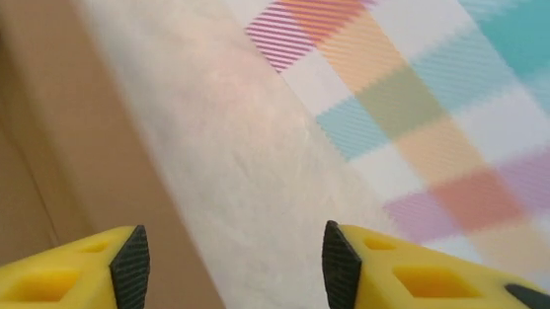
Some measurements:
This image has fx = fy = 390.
Compute the lateral displacement of the cardboard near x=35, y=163 from the center of the fingertips. [inches] Roughly is fine. Spell it out. Left: six inches
Looking down the gripper's axis, how far ahead of the tips is the cardboard (inches)? Roughly is fine. Spell it out. Seven inches
